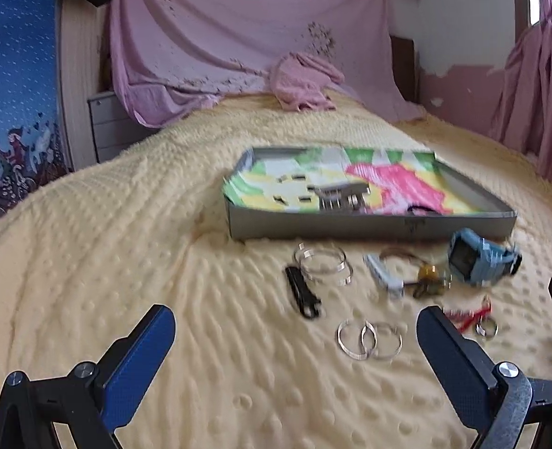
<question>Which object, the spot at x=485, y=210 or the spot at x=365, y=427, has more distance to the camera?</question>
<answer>the spot at x=485, y=210</answer>
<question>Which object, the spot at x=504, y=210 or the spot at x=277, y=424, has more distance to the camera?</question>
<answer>the spot at x=504, y=210</answer>
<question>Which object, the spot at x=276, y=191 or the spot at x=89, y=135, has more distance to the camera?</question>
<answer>the spot at x=89, y=135</answer>
